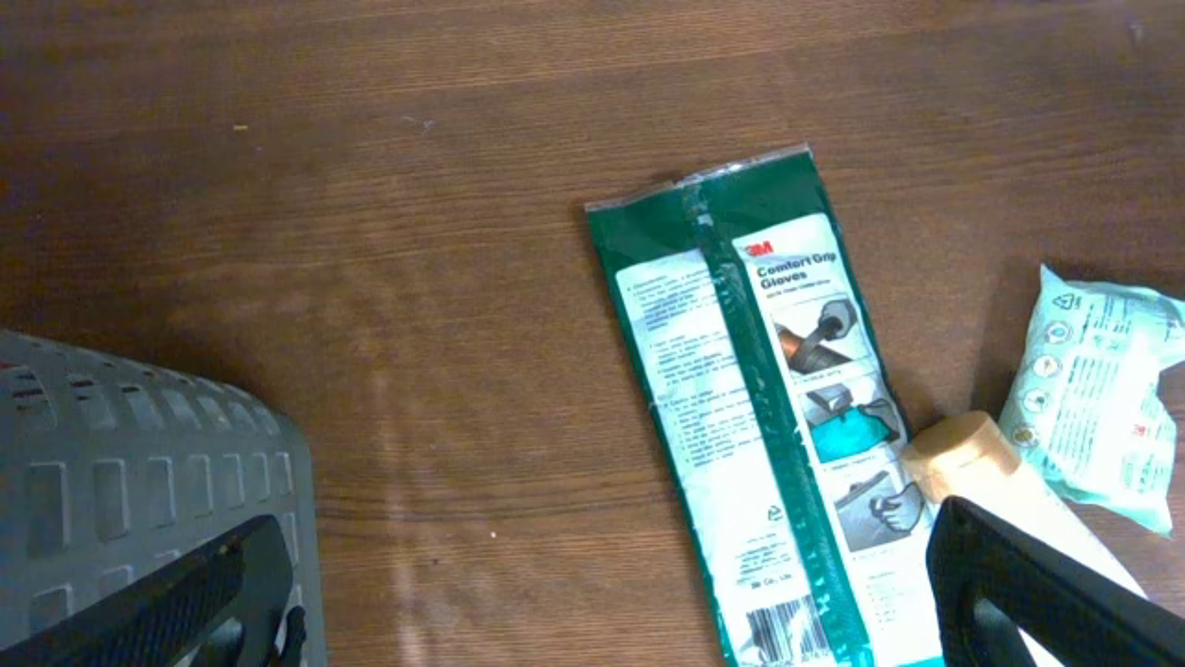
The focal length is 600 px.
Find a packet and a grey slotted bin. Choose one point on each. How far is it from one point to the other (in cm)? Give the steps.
Packet: pixel (743, 315), depth: about 33.9 cm
Grey slotted bin: pixel (150, 454), depth: about 21.6 cm
Gap in the image plane: about 25.1 cm
Depth gap = 33.9 - 21.6 = 12.3 cm
Distance = sqrt(gap in the image plane^2 + depth gap^2) = sqrt(25.1^2 + 12.3^2) = 28.0 cm
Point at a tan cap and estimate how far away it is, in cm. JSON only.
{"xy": [960, 454], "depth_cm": 29.4}
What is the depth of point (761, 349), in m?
0.335
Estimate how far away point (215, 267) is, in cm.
38.3
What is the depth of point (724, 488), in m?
0.328
